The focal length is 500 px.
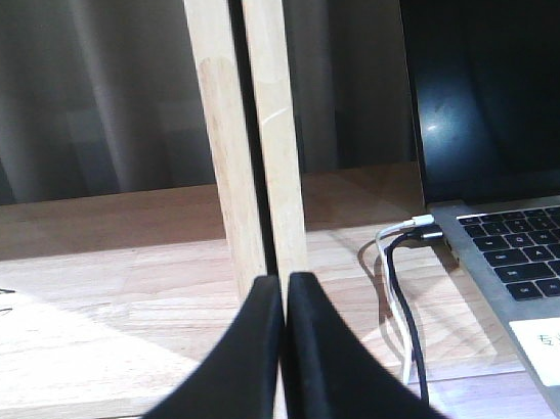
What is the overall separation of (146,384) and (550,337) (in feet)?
0.82

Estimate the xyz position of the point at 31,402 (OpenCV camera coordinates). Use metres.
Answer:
(-0.154, 0.120, 0.326)

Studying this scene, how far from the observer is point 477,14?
447 mm

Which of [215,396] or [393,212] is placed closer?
[215,396]

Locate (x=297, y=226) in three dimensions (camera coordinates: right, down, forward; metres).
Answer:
(0.008, 0.007, 0.219)

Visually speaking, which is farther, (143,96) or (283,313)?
(143,96)

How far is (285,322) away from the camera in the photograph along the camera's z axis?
10.3 centimetres

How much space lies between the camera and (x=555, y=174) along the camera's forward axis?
456 mm

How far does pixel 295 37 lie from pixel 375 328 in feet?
1.16

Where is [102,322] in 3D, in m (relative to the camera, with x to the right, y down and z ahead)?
(-0.131, 0.084, 0.385)

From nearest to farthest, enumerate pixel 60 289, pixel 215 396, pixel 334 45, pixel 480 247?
pixel 215 396
pixel 480 247
pixel 60 289
pixel 334 45

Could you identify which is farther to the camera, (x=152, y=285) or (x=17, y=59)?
(x=17, y=59)

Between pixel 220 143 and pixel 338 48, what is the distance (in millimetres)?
401

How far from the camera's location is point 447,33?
1.473 feet

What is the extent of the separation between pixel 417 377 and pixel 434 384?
0.72 inches

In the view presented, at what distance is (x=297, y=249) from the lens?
0.22m

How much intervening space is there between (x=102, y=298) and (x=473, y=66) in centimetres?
37.5

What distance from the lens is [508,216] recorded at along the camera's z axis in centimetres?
42.8

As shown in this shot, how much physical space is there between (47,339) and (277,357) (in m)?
0.34

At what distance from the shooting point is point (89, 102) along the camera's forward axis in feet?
2.00

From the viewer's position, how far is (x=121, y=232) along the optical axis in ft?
1.66

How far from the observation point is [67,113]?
0.61 meters

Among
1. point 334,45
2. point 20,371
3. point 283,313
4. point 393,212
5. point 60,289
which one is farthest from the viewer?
point 334,45
